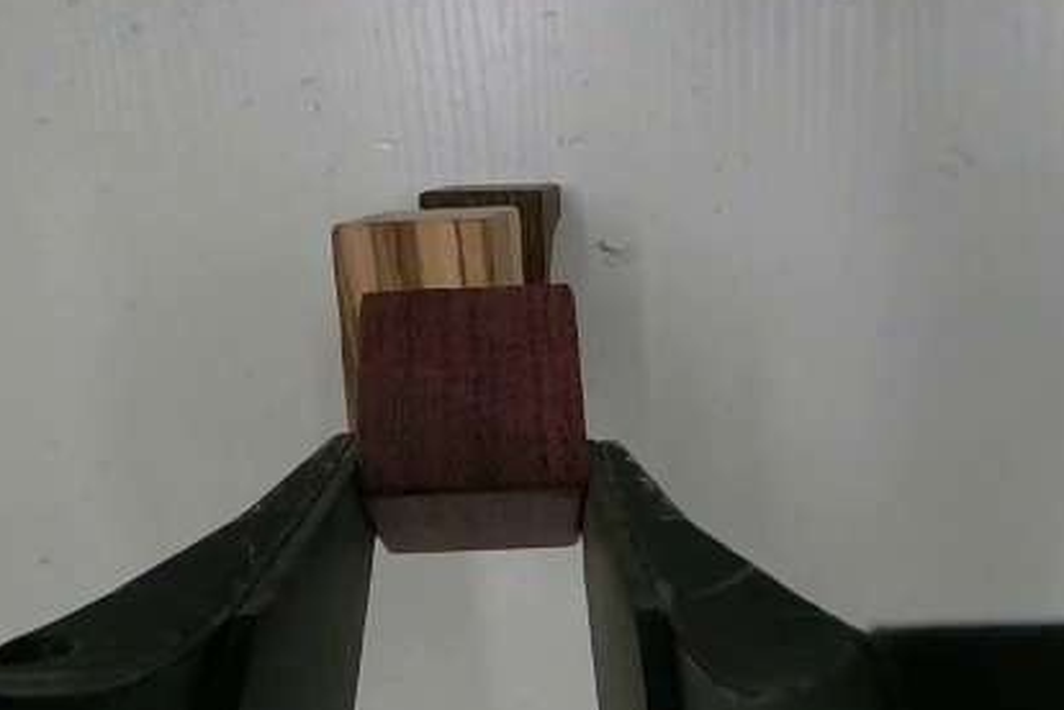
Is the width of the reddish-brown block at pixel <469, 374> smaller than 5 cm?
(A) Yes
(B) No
A
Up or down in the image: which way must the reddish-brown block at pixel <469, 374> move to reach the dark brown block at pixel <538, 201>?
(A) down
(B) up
B
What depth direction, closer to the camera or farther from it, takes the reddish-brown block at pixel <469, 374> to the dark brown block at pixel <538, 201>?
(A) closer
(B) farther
B
